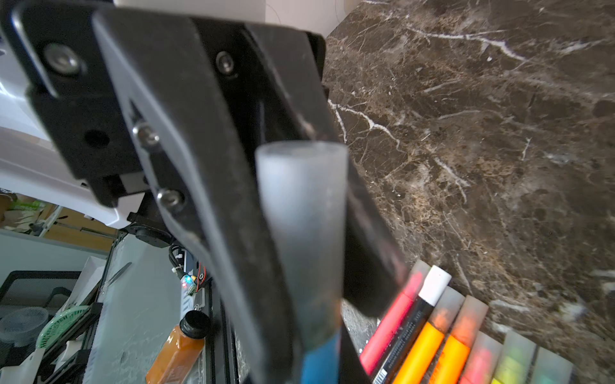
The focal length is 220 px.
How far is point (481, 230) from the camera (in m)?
0.206
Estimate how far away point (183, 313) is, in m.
0.399
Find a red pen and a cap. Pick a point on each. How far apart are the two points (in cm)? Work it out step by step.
Red pen: pixel (372, 354), depth ≈ 20.7 cm
Cap: pixel (436, 280), depth ≈ 20.0 cm
Gap in the image plane ≈ 8.9 cm
Depth gap = 20.7 - 20.0 = 0.7 cm
Distance = √(gap in the image plane² + depth gap²) = √(8.9² + 0.7²) = 8.9 cm
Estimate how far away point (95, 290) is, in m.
0.892
